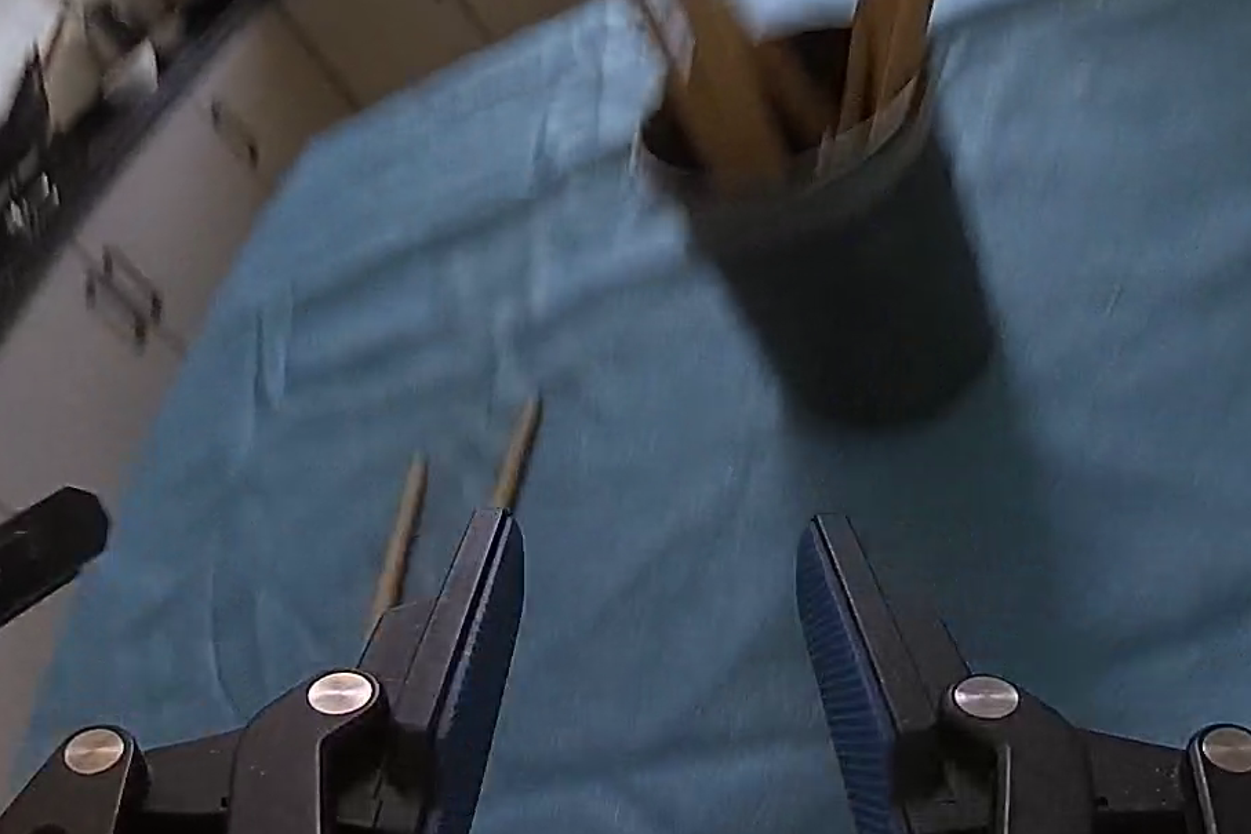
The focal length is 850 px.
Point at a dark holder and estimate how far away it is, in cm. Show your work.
Location: (850, 265)
Edges: (722, 279), (963, 216)
Apparent size = sqrt((963 - 722)^2 + (279 - 216)^2) = 249 px
Actual size ≈ 6.3 cm
Distance from the camera = focal length * actual size / apparent size = 850 * 6.3 / 249 = 21.5 cm
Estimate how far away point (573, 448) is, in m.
0.300
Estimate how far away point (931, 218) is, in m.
0.196
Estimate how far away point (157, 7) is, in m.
1.669
